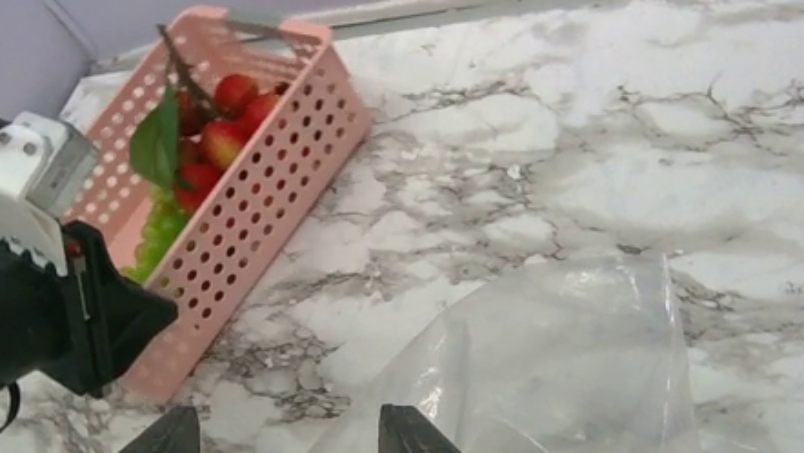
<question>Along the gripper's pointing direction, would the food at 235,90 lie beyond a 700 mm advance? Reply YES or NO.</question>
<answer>NO</answer>
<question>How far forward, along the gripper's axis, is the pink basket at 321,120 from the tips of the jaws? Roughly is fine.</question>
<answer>35 cm ahead.</answer>
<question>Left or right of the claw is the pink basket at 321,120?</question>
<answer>Going by the photo, right.</answer>
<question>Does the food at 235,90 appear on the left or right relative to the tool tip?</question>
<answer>Looks like left.</answer>
